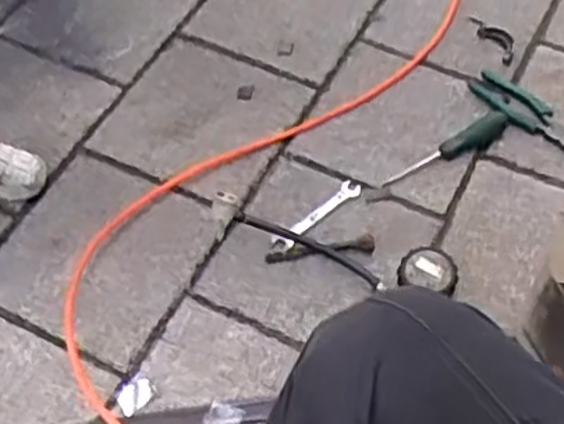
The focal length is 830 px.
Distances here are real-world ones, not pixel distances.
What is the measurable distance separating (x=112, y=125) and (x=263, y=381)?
0.427 m

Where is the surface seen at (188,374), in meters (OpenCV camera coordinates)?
(-0.107, 0.187, 0.957)

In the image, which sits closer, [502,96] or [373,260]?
[373,260]

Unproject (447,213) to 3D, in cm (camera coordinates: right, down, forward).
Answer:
(21.9, 0.2, 108.8)

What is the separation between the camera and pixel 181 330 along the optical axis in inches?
38.82

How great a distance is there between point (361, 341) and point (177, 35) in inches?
34.84

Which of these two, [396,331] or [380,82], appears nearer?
[396,331]

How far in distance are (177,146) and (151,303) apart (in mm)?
240

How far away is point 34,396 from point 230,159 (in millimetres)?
387

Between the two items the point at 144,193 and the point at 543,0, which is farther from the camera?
the point at 543,0

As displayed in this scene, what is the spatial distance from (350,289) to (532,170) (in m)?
0.325

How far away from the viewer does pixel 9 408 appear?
0.931m

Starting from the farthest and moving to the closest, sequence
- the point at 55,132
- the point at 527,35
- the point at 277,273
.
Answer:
1. the point at 527,35
2. the point at 55,132
3. the point at 277,273

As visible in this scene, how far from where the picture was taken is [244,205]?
108.2cm

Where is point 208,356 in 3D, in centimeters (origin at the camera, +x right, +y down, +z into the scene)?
(-8.5, 16.8, 96.9)

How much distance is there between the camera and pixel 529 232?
1.077 metres

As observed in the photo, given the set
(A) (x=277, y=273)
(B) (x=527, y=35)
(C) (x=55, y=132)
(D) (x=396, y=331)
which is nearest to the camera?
(D) (x=396, y=331)

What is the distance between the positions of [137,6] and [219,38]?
13.9 cm

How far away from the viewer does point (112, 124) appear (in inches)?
45.39

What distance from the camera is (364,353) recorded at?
432 millimetres

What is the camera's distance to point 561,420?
0.411 meters

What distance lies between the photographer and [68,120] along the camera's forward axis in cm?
114.9

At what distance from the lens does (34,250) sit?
41.20 inches
